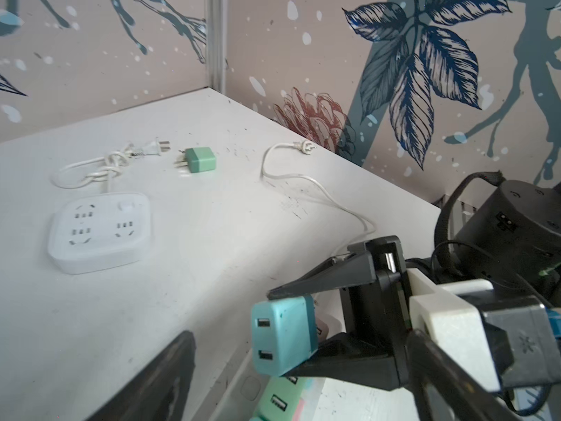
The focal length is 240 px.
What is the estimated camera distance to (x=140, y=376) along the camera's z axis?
0.075 m

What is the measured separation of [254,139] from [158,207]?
0.895 feet

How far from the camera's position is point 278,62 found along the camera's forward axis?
2.024 feet

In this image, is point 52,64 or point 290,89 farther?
point 290,89

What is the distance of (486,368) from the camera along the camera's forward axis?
0.086 m

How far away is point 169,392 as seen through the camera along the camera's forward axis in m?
0.083

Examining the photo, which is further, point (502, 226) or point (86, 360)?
point (86, 360)

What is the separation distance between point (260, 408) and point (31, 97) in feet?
1.935

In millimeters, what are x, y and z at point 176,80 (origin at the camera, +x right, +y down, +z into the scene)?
(-278, -330, 658)

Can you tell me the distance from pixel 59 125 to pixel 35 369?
0.440 metres

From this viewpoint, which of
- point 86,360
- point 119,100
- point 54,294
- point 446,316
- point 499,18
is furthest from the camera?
point 119,100

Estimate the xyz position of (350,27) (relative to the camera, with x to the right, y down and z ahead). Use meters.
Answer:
(0.151, -0.365, 0.485)

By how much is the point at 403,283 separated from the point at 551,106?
1.684 ft

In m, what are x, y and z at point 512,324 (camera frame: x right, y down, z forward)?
(0.091, 0.042, 0.086)

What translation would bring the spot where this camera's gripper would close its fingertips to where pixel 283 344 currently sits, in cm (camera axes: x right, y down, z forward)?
(-0.5, 3.0, 5.6)

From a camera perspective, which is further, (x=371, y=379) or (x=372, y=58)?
(x=372, y=58)

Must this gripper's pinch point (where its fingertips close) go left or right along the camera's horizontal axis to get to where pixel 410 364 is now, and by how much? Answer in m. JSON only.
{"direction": "right", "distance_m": 0.043}

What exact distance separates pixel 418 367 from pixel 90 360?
29.2 cm

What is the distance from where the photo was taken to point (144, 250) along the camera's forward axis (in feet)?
1.036

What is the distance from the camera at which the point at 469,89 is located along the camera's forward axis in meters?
0.432

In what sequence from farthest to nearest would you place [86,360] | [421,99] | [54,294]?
[421,99] > [54,294] > [86,360]

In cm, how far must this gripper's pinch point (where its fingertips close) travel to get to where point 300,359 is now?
7.9

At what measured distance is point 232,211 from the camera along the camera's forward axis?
0.405 meters

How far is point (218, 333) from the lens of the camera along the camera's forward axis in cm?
27.7

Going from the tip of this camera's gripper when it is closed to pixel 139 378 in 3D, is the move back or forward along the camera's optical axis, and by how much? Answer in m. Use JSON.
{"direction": "back", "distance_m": 0.021}

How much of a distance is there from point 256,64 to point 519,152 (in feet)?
2.149

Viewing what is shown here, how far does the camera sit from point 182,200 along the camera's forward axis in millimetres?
401
